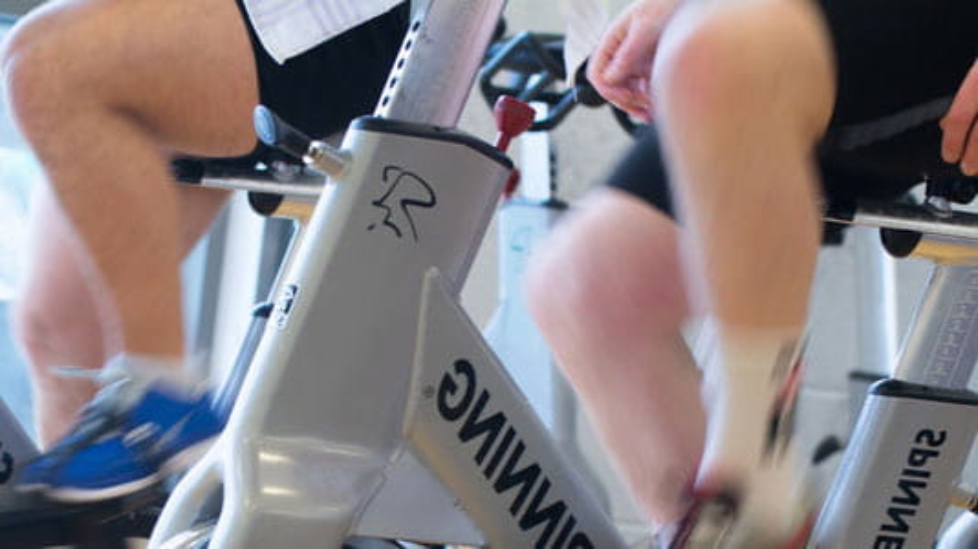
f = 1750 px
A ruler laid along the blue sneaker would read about 0.24 meters.
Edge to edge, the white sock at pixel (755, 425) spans 0.09 meters.
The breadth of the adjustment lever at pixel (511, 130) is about 0.04 meters.
